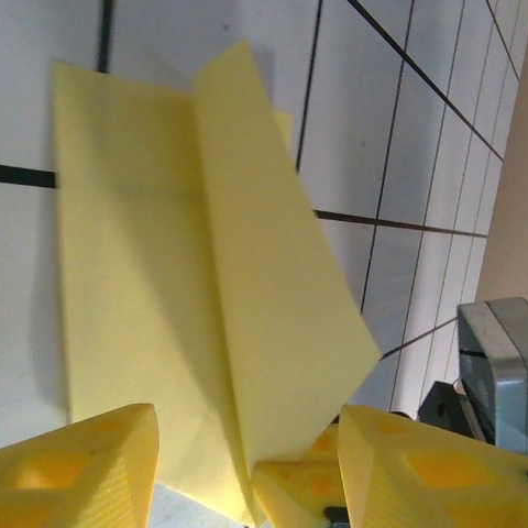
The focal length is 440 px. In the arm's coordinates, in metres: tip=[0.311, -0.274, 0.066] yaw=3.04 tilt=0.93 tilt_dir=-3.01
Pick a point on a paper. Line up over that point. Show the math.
Paper: pixel (145, 279)
Where the gripper would land: (94, 352)
Error right in the image ≈ 0.020 m
Error up in the image ≈ 0.017 m
Image right, in the arm's axes = (cos(yaw), sin(yaw)) = (cos(3.04), sin(3.04)) = (-0.995, 0.101)
Image up, in the arm's axes = (-sin(yaw), cos(yaw)) = (-0.101, -0.995)
Move = error right × image right + error up × image up = 0.020 × (-0.995, 0.101) + 0.017 × (-0.101, -0.995) = (-0.022, -0.015) m
New position = tip + move = (0.311, -0.274) + (-0.022, -0.015) = (0.289, -0.289) m
Distance to move = √((-0.022)² + (-0.015)²) = 0.027 m
Lined up already (within 0.02 m)? 0.027 ≥ 0.02, so no
